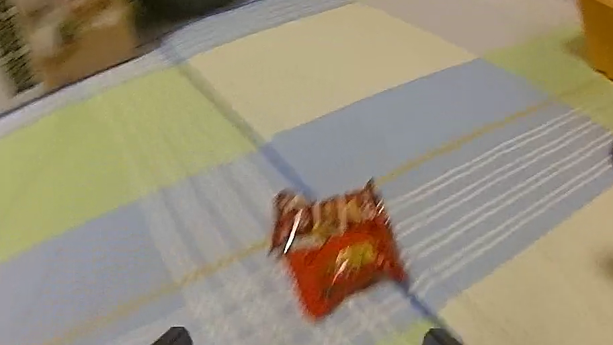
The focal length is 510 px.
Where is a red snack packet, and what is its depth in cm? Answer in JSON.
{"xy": [339, 245], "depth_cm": 21.0}
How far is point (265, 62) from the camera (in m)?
0.368
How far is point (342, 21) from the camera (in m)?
0.406
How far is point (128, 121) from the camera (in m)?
0.331
